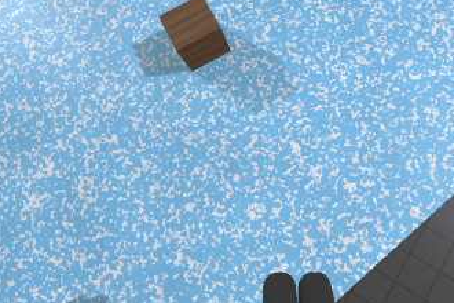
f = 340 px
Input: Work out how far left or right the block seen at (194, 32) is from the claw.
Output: Left 7.1 centimetres.
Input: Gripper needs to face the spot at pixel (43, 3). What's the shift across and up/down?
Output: Left 24.0 centimetres; up 12.9 centimetres.
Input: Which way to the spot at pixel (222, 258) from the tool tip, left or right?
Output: Left.
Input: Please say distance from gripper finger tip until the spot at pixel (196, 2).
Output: Around 24.6 centimetres.
